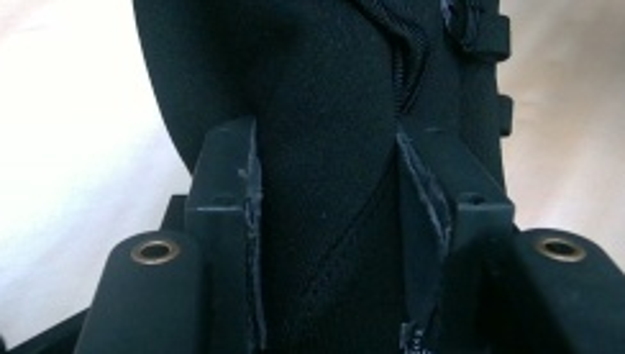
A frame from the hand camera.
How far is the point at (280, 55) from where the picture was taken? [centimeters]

9.0 centimeters

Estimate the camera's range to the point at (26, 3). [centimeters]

28.7 centimeters

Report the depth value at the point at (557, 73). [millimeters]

344 millimeters

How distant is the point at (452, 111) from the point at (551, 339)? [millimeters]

58 millimeters

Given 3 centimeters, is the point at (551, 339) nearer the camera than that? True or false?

false

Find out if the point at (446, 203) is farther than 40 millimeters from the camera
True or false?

true

